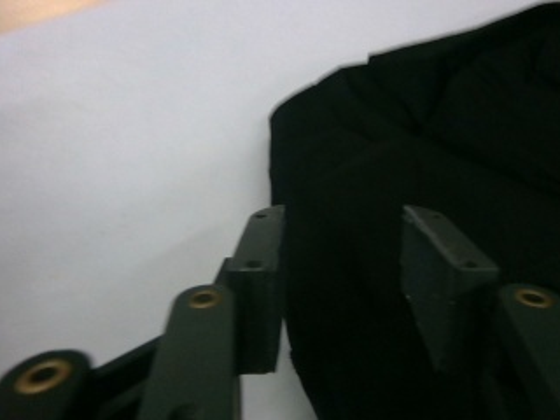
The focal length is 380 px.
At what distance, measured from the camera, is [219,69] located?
0.209m

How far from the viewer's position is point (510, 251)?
15.3 centimetres

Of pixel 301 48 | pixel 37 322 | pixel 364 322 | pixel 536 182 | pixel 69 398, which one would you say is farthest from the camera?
pixel 301 48

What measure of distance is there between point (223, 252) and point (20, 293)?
76 mm

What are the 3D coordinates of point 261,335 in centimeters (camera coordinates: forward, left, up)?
(7.3, 0.3, -2.4)

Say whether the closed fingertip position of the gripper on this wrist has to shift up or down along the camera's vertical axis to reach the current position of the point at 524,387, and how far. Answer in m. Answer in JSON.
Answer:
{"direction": "down", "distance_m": 0.019}

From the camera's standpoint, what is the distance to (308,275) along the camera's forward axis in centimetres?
13.8

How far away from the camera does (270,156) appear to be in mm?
174

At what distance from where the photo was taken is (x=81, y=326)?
0.143 metres

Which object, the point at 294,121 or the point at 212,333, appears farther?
the point at 294,121

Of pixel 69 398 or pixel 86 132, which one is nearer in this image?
pixel 69 398

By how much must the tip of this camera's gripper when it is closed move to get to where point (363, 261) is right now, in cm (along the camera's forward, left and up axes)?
(2.9, -1.2, -1.2)

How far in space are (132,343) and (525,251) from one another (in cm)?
16.0

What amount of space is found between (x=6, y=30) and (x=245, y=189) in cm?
21.3

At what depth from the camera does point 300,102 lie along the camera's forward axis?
190 mm

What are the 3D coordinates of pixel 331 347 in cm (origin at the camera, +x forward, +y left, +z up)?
(11.6, -1.6, -4.2)

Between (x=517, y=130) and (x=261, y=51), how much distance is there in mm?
145

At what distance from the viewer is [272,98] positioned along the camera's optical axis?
196 millimetres

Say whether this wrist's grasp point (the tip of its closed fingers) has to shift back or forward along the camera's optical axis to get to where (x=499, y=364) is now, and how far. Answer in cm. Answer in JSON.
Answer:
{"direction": "back", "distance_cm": 4.9}

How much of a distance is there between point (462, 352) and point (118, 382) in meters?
0.062

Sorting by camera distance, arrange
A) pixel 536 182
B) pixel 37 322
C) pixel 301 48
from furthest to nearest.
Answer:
1. pixel 301 48
2. pixel 536 182
3. pixel 37 322

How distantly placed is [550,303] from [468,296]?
14 millimetres

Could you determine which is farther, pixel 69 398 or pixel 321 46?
pixel 321 46

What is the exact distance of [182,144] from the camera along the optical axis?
18.4 centimetres

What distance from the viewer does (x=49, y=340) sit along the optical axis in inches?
5.55

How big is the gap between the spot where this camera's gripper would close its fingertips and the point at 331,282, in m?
0.030

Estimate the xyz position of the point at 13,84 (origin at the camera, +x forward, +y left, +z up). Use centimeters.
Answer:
(20.9, 13.8, 6.5)
